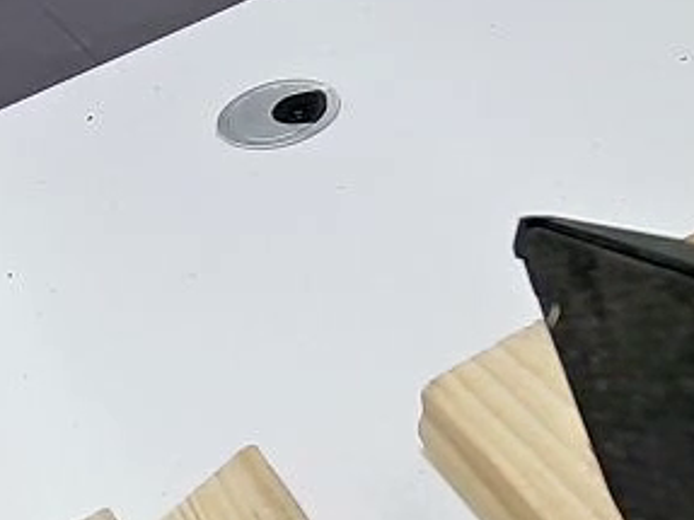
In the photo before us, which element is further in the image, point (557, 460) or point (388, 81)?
point (388, 81)

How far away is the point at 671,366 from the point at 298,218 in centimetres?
24.3

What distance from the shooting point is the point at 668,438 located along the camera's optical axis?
77mm

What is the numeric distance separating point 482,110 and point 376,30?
0.114m

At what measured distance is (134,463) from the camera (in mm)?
227

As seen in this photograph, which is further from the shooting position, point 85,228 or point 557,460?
point 85,228

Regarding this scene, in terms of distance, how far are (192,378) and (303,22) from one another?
28.4 centimetres

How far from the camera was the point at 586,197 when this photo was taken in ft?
0.967

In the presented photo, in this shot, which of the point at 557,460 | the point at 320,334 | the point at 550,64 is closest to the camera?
the point at 557,460

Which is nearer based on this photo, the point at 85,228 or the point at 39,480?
the point at 39,480

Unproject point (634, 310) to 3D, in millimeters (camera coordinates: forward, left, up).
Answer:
(80, -28, -5)

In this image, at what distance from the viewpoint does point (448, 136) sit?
1.120ft

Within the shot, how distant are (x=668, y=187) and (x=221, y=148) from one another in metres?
0.197

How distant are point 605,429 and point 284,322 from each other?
0.608 feet

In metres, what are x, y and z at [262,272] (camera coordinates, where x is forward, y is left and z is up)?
(0.289, 0.034, -0.005)

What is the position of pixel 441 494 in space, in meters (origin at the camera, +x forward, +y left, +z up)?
(0.204, -0.024, -0.062)

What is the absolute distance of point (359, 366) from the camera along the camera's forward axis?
244 millimetres

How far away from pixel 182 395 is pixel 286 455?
0.047m

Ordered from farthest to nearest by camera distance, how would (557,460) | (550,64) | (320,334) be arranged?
(550,64), (320,334), (557,460)

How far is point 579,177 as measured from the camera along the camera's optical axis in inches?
11.99

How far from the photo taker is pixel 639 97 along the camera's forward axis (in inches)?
13.42

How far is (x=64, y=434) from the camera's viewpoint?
0.240 meters

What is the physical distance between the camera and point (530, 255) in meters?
0.098
